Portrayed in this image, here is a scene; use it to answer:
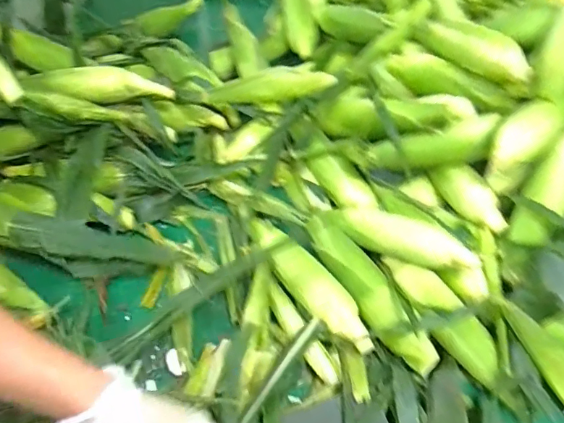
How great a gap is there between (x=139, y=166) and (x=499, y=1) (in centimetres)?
62.2

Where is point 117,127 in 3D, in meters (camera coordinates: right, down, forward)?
(-0.249, -0.127, 0.700)

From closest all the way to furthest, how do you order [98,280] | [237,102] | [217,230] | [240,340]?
[240,340], [98,280], [217,230], [237,102]

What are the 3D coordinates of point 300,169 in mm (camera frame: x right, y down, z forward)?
(30, -68, 737)

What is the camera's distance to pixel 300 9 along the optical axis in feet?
3.287

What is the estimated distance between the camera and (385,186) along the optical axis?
2.208 ft

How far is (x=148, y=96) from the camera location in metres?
0.712

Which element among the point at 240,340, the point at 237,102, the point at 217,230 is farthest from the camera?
the point at 237,102

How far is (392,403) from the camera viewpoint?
50.4 cm

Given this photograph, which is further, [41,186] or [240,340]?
[41,186]

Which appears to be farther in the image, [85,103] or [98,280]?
[85,103]

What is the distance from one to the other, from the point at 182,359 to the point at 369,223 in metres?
0.292

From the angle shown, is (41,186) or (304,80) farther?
(304,80)

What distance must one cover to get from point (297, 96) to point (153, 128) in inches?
8.95

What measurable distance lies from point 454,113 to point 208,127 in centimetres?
38.1

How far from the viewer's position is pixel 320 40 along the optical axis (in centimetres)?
94.6

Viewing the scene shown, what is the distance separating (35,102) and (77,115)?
0.058 metres

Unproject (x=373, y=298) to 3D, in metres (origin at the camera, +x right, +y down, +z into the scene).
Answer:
(0.112, 0.107, 0.567)

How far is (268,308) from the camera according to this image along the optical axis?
22.36 inches

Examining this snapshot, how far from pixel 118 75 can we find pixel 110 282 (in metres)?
0.299

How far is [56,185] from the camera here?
636 millimetres

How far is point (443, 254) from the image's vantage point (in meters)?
0.572

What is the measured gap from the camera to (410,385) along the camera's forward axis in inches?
20.01
